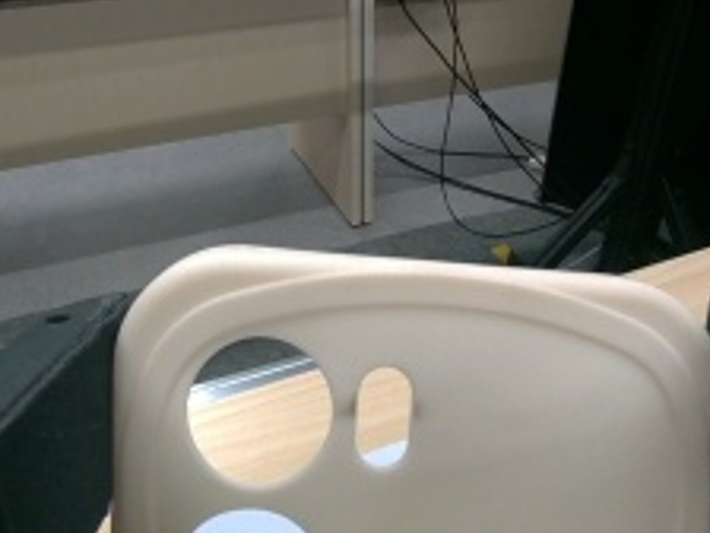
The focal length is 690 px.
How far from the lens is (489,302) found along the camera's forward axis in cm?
8.8

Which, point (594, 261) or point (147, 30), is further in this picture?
point (594, 261)

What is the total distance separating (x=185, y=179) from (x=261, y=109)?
57.1cm

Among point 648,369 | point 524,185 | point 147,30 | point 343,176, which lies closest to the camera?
point 648,369

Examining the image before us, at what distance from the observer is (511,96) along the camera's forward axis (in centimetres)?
237.9

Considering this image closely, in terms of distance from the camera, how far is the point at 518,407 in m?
0.089

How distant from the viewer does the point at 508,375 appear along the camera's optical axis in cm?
8.8

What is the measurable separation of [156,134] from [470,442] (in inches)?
61.44

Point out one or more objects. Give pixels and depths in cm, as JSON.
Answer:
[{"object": "beige phone case", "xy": [407, 471], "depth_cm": 9.0}]

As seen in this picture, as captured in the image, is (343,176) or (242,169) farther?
(242,169)

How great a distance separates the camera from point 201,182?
6.776 ft

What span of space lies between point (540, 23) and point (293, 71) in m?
0.612

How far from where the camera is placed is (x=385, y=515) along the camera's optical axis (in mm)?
91

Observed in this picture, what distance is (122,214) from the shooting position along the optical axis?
6.313 feet

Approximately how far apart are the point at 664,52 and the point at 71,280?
138.7cm

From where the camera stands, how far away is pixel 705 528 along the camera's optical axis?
89 millimetres

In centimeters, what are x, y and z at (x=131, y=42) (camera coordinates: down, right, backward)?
(-45.6, -45.6, -141.2)

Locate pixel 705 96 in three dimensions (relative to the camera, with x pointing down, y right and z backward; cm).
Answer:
(-32.4, 66.9, -131.1)
